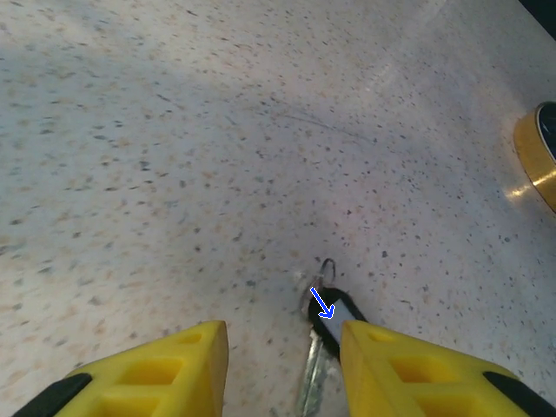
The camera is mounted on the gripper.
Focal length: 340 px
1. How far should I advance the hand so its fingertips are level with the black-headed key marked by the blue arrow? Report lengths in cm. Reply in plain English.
Roughly 3.9 centimeters ahead of the tips.
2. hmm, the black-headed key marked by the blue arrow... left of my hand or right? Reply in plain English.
I'm going with right.
